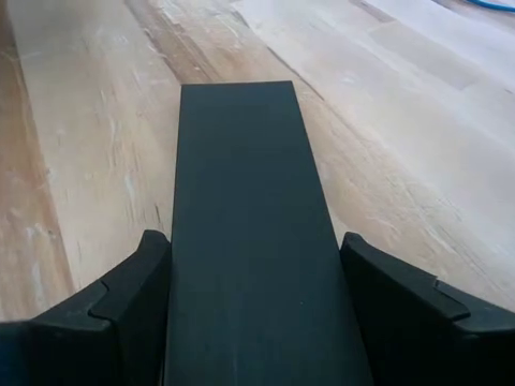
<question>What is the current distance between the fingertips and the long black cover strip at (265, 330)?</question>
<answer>0.031 m</answer>
